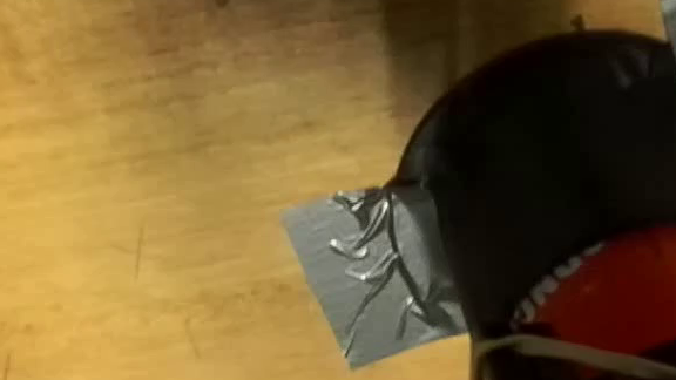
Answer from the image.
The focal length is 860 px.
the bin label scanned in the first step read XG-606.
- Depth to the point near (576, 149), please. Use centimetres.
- 20.6 cm
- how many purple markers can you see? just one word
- zero
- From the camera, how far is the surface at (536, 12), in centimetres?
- 22.7 cm
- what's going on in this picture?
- a rounded black object with a red part and some pale lettering sits at the right, with a wrinkled piece of silver tape at its edge, over a light wooden surface.
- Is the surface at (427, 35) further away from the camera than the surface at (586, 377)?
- yes
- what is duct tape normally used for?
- it's used for sticking things together or holding them in place.
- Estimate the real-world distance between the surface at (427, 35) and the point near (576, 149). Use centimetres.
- 5.1 cm
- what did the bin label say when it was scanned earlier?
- the bin label read XG-606.
